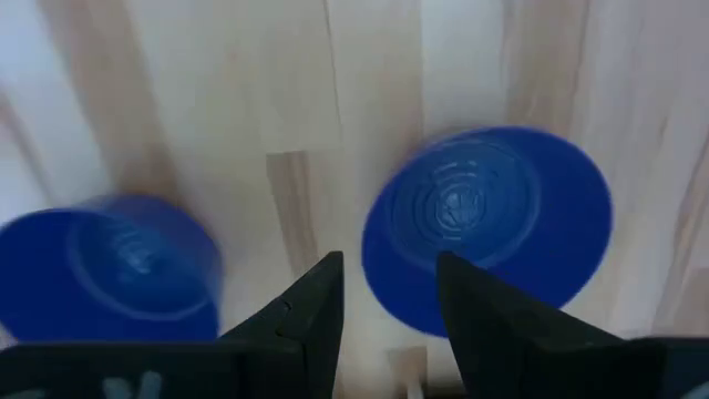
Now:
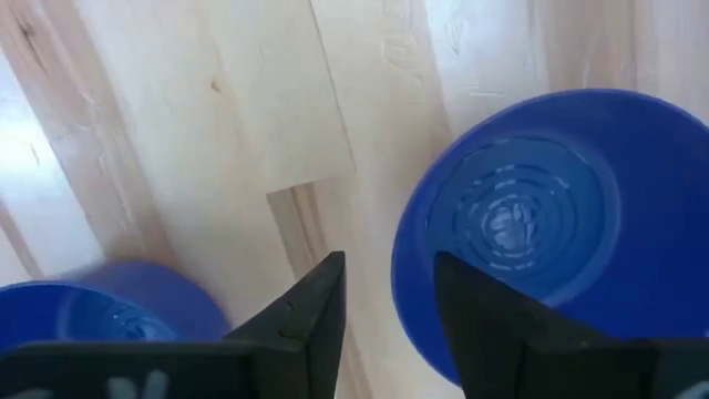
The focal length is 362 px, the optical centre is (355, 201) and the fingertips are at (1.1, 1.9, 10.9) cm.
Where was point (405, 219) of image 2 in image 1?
[378, 196]
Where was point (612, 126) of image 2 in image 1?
[545, 157]
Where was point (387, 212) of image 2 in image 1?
[365, 188]
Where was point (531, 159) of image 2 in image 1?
[481, 164]
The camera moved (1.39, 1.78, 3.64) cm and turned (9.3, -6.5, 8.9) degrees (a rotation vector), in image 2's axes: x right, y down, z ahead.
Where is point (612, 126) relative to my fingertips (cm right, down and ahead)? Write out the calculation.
Same point in image 1: (545, 157)
Lens distortion: small
Corrected for the turn = (545, 157) rotated by (-9.3, 6.5, -8.9) degrees = (592, 181)
Shift in y = 181 - 126 = 55 px
Pixels from centre = 181 - 201 = -20 px
Depth = (focal length * move down - pixels from centre * move ahead) / shift = (362 * 1.78 - (-20) * 3.64) / 55 = (644.36 - (-72.8)) / 55 = 717.16 / 55 = 13.0 cm
Right of the camera = (x - centre x) * depth / focal length = (612 - 355) * 13.0 / 362 = 9.2 cm
Down from the camera = (y - centre y) * depth / focal length = (126 - 201) * 13.0 / 362 = -2.7 cm
From the fingertips = (right, down, depth) - fingertips = (9.2, -2.7, 13.0) - (1.1, 1.9, 10.9) = (8.1, -4.6, 2.1) cm
Would closing now pinch that exact spot? no
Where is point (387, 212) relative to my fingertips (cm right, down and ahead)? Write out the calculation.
Same point in image 1: (365, 188)
Lens distortion: small
Corrected for the turn = (365, 188) rotated by (-9.3, 6.5, -8.9) degrees = (409, 242)
Shift in y = 242 - 212 = 30 px
Pixels from centre = 242 - 201 = 41 px
Depth = (focal length * move down - pixels from centre * move ahead) / shift = (362 * 1.78 - 41 * 3.64) / 30 = (644.36 - 149.24) / 30 = 495.12 / 30 = 16.5 cm
Right of the camera = (x - centre x) * depth / focal length = (387 - 355) * 16.5 / 362 = 1.5 cm
Down from the camera = (y - centre y) * depth / focal length = (212 - 201) * 16.5 / 362 = 0.5 cm
From the fingertips = (right, down, depth) - fingertips = (1.5, 0.5, 16.5) - (1.1, 1.9, 10.9) = (0.4, -1.4, 5.6) cm
Would closing now pinch that exact spot? no
